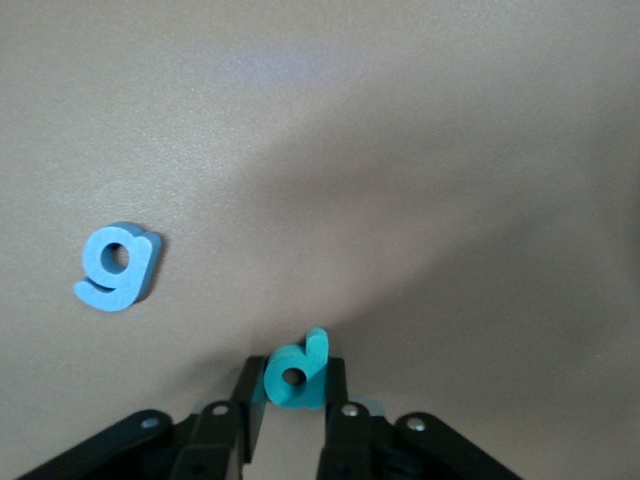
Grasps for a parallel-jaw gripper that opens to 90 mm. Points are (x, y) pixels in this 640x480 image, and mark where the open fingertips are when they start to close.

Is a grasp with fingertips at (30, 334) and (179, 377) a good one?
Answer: No

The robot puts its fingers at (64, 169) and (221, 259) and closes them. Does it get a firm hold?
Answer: No

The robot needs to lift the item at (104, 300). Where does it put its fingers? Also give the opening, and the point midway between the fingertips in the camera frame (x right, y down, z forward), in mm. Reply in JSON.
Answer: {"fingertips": [[60, 244], [179, 287]], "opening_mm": 47, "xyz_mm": [-77, 9, 147]}

